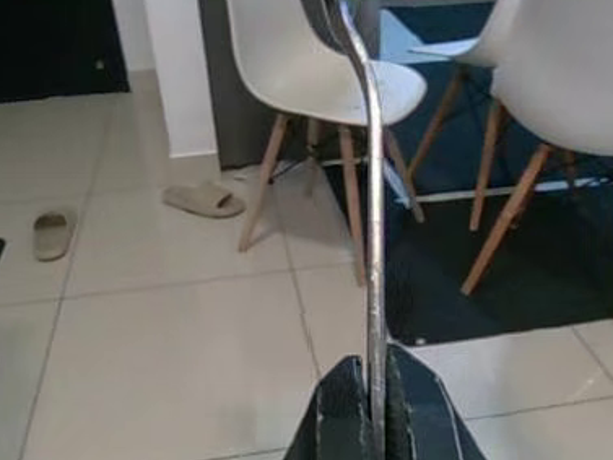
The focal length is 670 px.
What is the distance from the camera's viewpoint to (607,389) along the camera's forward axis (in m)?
1.15

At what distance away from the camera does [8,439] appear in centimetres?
113.2

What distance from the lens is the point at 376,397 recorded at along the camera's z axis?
0.09 m

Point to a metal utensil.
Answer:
(376, 207)

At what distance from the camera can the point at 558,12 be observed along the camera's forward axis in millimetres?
1067

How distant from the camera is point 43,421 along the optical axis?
116.5 centimetres

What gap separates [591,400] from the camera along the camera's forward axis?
113.0 centimetres
